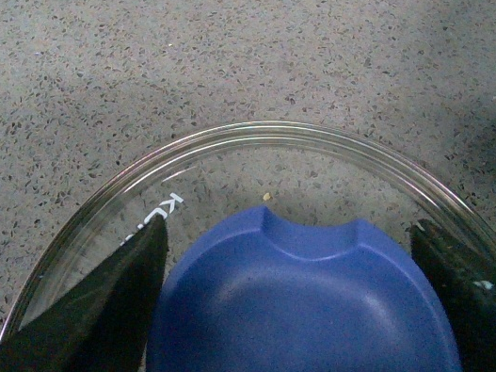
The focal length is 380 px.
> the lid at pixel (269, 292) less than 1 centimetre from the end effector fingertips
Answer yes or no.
no
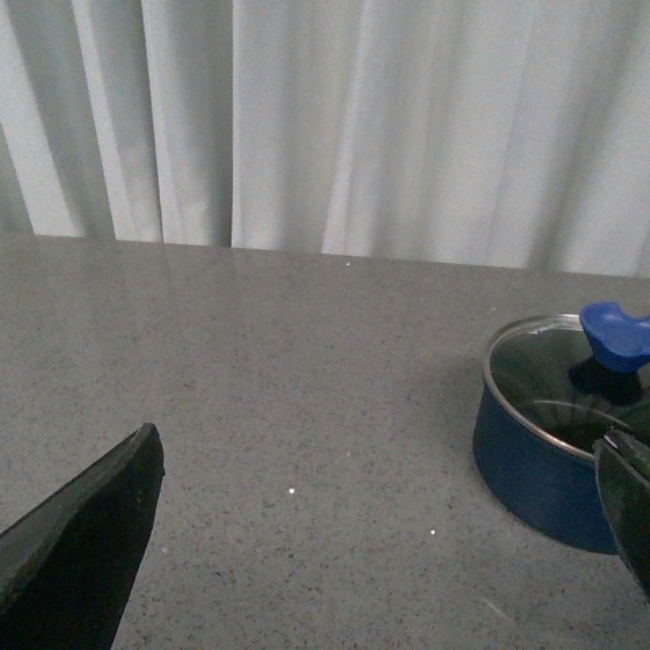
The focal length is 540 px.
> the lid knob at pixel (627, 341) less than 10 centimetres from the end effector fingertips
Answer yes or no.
no
